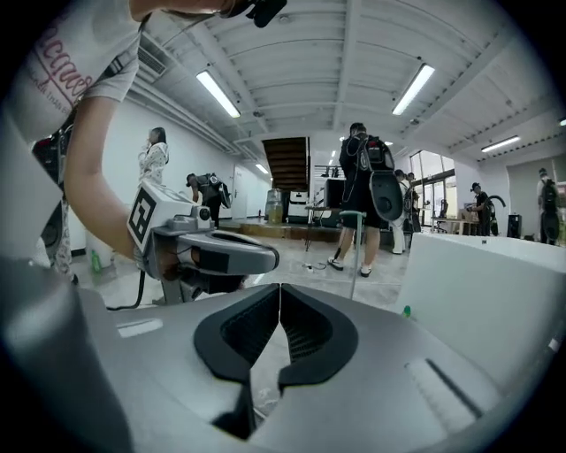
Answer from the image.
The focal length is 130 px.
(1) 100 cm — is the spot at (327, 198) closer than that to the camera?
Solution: Nope
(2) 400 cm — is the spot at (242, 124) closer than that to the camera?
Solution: Yep
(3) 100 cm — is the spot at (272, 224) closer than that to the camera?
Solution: Nope
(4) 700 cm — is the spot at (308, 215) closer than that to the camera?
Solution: Yep
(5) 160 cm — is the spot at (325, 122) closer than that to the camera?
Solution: Nope
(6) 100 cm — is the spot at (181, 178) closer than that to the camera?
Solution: Nope
